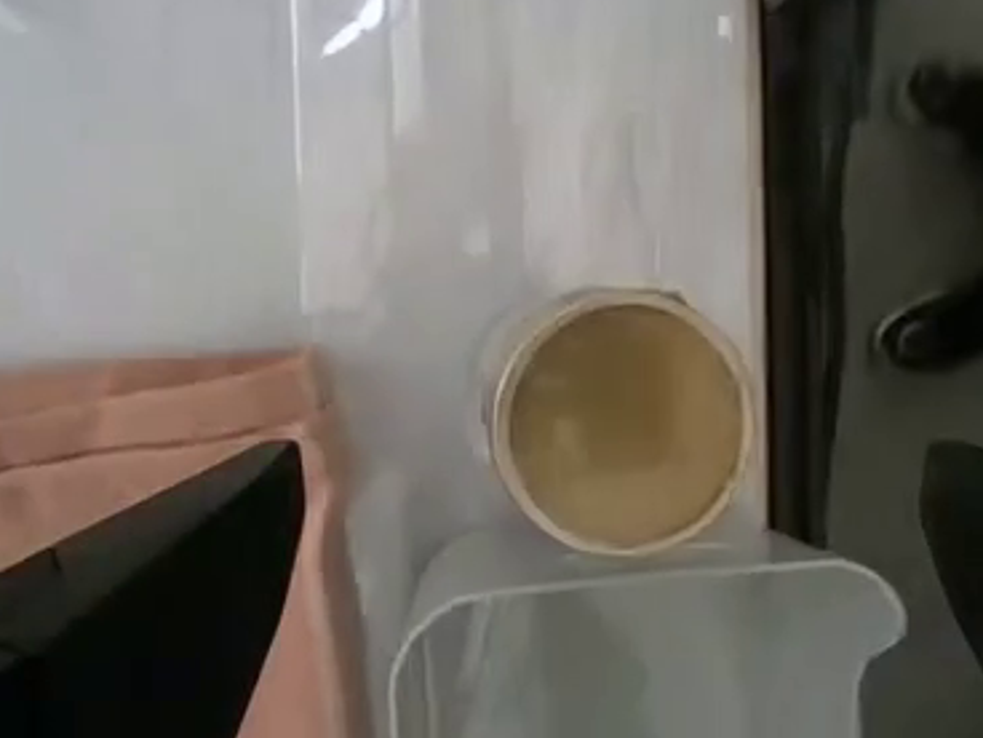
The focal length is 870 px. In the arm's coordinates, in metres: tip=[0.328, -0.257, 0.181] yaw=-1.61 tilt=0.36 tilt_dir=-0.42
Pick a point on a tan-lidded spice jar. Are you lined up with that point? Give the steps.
Tan-lidded spice jar: at (623, 423)
Going straight down, the gripper lands at: (542, 416)
Error right in the image ≈ 0.017 m
Error up in the image ≈ -0.002 m
Image right, in the arm's axes = (cos(yaw), sin(yaw)) = (cos(-1.61), sin(-1.61)) = (-0.039, -0.999)
Image up, in the arm's axes = (-sin(yaw), cos(yaw)) = (0.999, -0.039)
Move = error right × image right + error up × image up = 0.017 × (-0.039, -0.999) + (-0.002) × (0.999, -0.039) = (-0.003, -0.017) m
Goal = tip + move = (0.328, -0.257) + (-0.003, -0.017) = (0.325, -0.274) m
Length of the move = √((-0.003)² + (-0.017)²) = 0.017 m
Lined up (within 0.02 m)? 0.017 < 0.02, so yes
